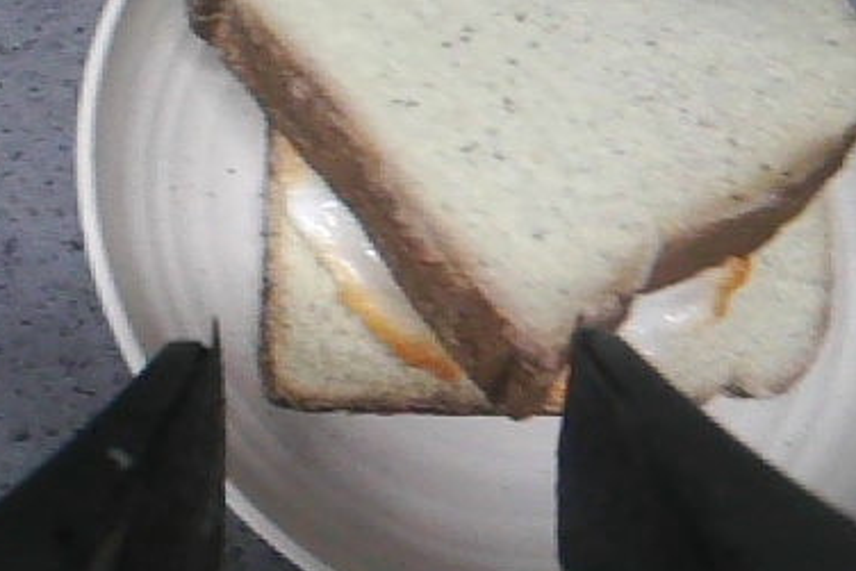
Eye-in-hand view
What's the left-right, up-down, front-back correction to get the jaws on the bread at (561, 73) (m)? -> 0.038 m right, 0.005 m up and 0.126 m forward
